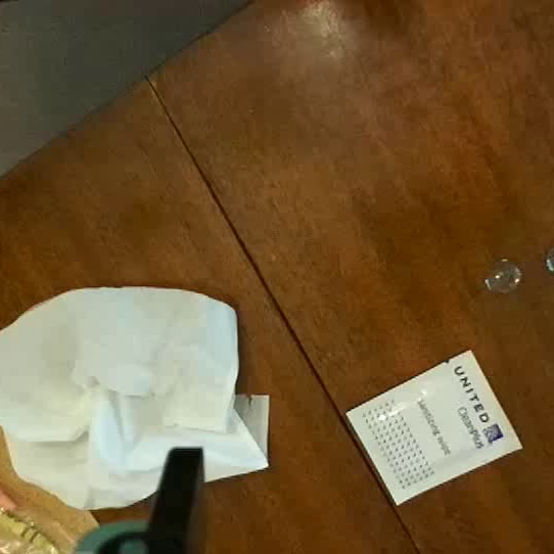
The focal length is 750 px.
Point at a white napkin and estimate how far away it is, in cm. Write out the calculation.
Position in the image: (106, 371)
Edge pixels: (0, 424), (237, 360)
Size in pixels = √((237 − 0)² + (424 − 360)²) = 245 px
Physical size ≈ 14.8 cm
Distance = focal length × physical size ÷ size in pixels = 750 × 14.8 ÷ 245 = 45.3 cm
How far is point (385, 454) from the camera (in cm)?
43.5
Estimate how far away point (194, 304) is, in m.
0.41
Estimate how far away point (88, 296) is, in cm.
42.8
